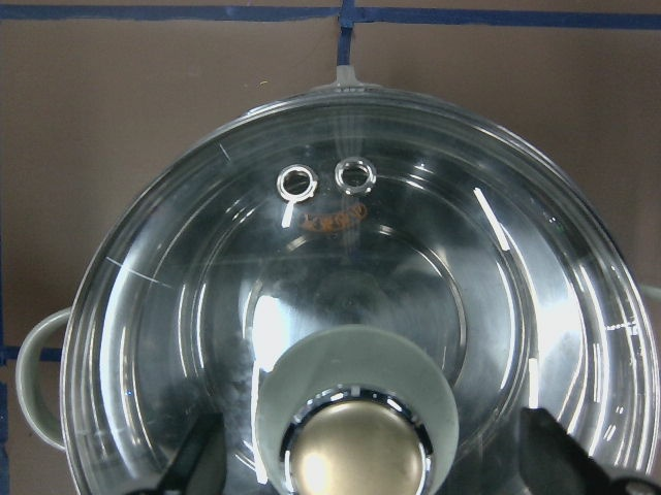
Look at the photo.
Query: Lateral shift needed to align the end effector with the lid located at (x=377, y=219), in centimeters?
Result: 1.3 centimeters to the right
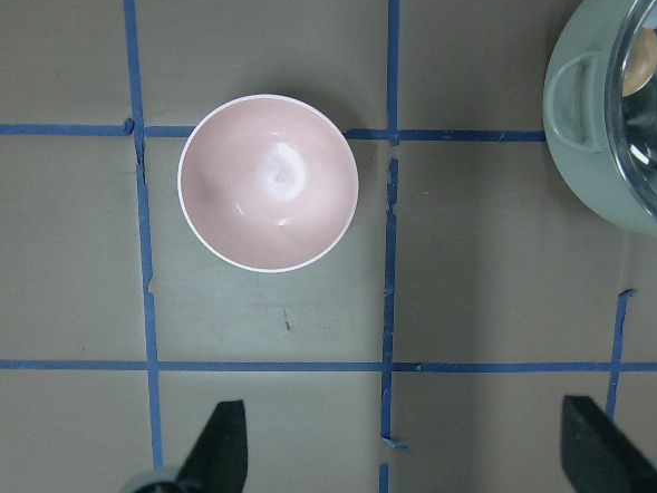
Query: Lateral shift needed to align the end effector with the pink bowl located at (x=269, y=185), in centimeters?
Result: 9.8 centimeters to the left
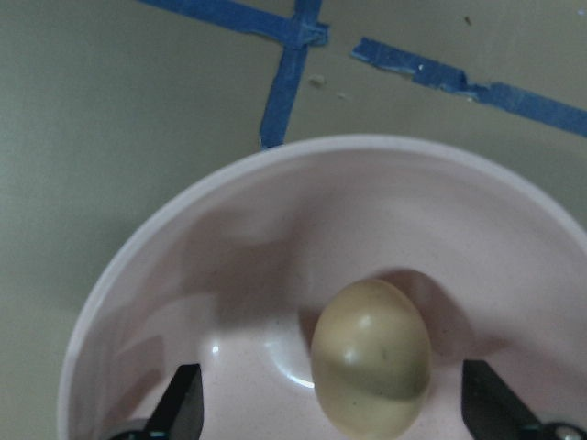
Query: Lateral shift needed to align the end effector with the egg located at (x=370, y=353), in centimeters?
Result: 1.1 centimeters to the right
